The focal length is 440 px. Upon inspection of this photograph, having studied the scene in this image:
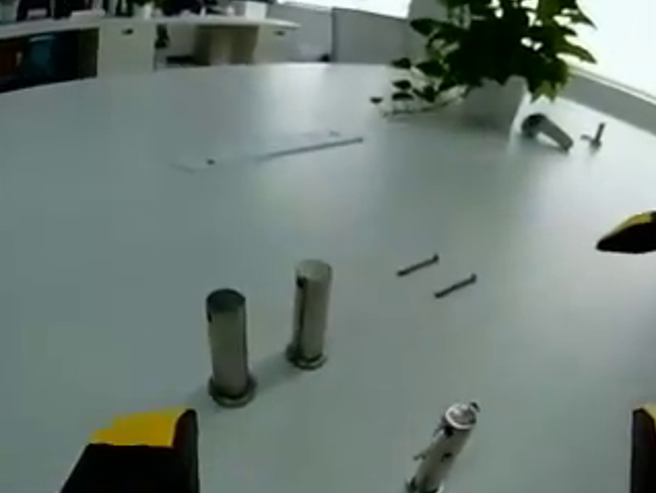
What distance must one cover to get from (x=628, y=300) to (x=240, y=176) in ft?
1.425

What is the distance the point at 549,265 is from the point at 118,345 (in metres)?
0.388

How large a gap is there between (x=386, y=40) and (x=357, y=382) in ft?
5.948

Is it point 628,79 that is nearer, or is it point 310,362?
point 310,362

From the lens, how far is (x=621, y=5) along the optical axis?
180.9cm

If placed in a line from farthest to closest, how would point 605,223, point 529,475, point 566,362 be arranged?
1. point 605,223
2. point 566,362
3. point 529,475

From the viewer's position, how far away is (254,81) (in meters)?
0.936

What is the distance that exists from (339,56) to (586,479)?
176.0 centimetres

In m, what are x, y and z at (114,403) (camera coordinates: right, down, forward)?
(-0.122, 0.086, 0.212)

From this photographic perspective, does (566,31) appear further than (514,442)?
Yes

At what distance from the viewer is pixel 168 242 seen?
35.3 centimetres

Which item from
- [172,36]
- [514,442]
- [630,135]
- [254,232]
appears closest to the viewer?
[514,442]

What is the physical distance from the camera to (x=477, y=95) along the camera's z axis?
0.899 m

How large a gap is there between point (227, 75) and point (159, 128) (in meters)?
0.450

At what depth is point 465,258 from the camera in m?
0.391

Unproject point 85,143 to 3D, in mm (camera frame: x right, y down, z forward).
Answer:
(-334, -131, 515)

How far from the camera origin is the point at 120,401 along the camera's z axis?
0.214 m

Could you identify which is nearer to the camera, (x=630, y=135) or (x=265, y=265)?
(x=265, y=265)

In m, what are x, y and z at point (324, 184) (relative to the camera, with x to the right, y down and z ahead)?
(-0.004, -0.070, 0.492)

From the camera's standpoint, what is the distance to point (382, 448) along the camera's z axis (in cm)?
21.3

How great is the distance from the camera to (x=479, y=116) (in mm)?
908

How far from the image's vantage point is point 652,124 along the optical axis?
1871 millimetres

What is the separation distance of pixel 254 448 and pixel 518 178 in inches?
22.38
